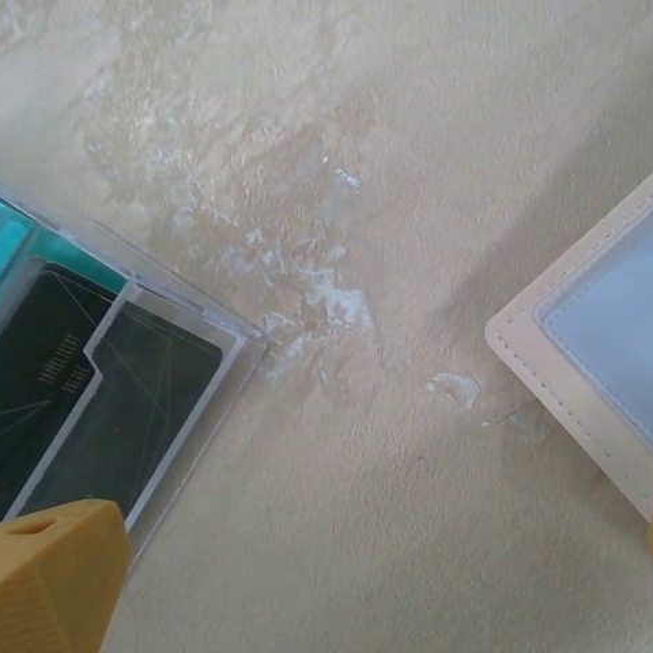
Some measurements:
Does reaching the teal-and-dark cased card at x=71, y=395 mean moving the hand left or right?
Left

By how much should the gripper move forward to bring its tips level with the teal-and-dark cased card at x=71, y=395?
~1.9 in

